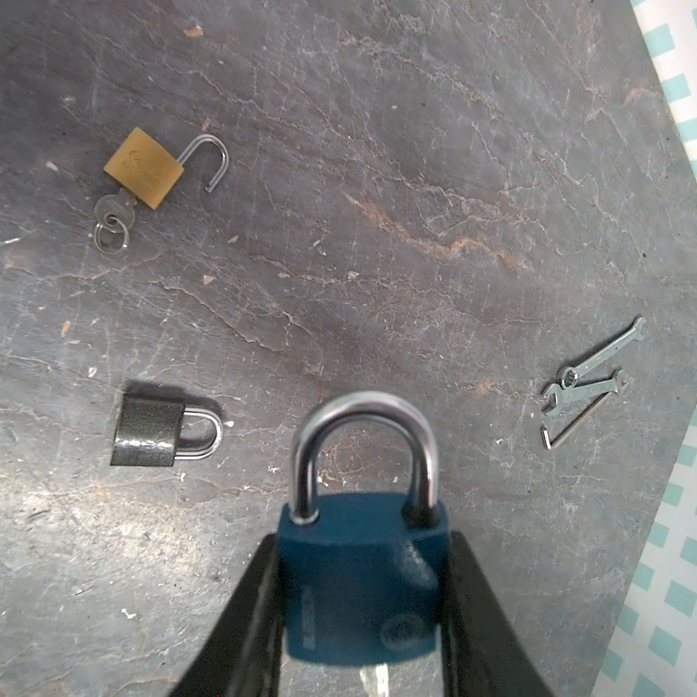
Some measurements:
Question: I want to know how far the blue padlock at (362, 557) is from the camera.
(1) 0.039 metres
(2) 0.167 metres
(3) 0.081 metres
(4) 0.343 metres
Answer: 3

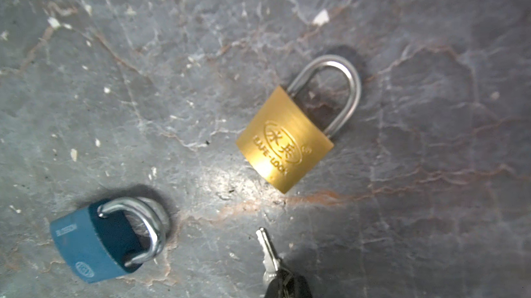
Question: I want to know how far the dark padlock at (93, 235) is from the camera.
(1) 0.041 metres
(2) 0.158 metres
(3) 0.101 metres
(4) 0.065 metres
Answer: 3

